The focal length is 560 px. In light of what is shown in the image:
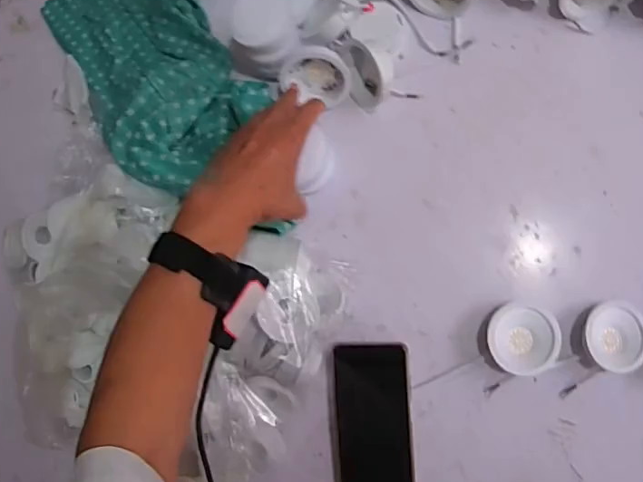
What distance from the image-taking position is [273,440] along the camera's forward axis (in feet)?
1.78

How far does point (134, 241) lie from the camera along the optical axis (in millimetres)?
545

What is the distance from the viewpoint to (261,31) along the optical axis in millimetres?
503

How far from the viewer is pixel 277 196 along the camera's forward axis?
0.45 meters

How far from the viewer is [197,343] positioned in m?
0.38

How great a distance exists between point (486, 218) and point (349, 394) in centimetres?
22.5

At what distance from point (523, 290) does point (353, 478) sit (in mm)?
261

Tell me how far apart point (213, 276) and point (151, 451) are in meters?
0.13

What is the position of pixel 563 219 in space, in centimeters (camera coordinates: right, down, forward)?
(24.2, -1.9, 52.5)

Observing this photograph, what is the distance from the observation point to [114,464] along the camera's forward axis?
30.1 cm

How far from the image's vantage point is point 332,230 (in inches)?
22.38

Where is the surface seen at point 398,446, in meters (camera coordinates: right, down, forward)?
(0.069, 0.208, 0.532)

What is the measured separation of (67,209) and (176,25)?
24.3 centimetres

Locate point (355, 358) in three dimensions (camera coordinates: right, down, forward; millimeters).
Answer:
(31, 117, 546)

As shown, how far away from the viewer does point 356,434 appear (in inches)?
21.35

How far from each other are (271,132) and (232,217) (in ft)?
0.28

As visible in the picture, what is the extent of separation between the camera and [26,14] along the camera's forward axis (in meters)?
0.68
